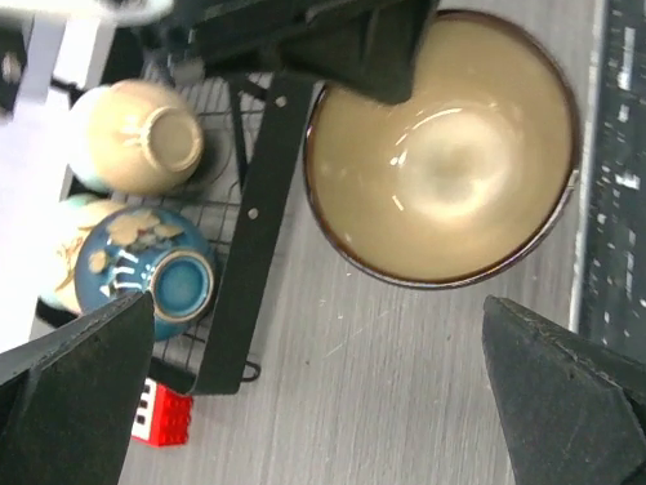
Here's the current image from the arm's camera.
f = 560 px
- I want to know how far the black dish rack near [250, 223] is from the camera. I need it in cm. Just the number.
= 45
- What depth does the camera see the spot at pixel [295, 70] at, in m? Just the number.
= 0.20
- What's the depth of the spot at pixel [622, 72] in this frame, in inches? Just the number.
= 14
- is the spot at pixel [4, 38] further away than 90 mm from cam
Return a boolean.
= True
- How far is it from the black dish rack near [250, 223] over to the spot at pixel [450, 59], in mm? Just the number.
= 249
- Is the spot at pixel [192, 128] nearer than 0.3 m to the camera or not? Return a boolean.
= False
